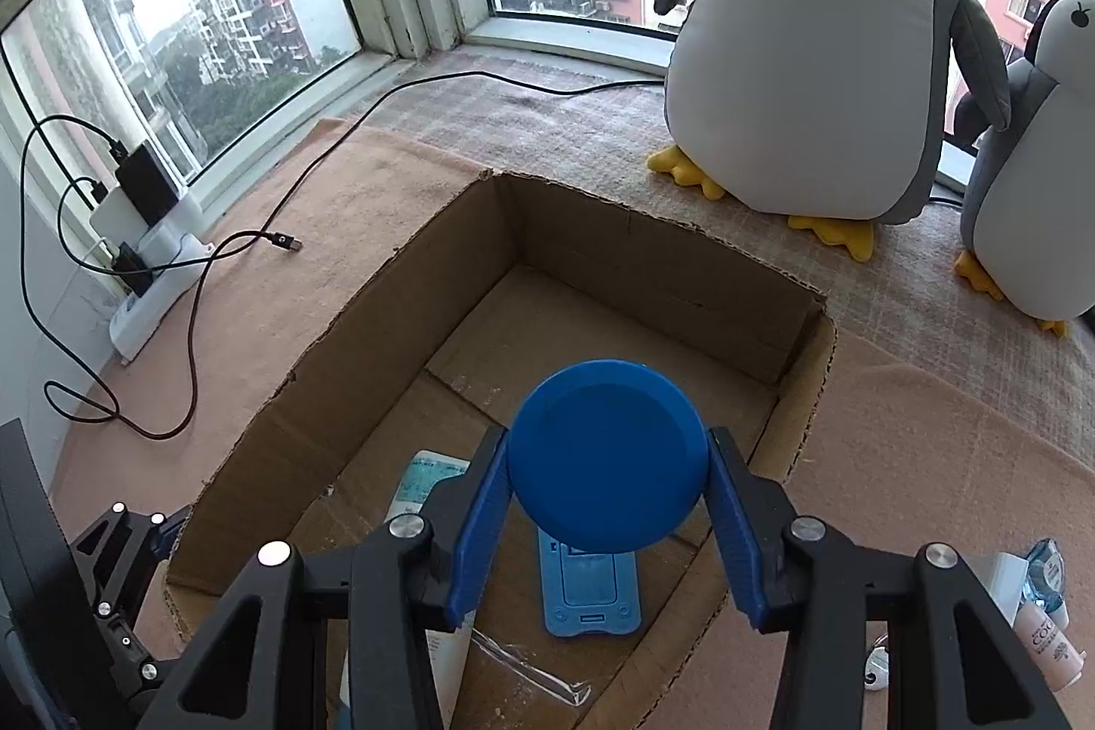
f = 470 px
breadth of the round blue disc at (605, 446):
1.9in.
depth to the round blue disc at (605, 446):
4.1in.
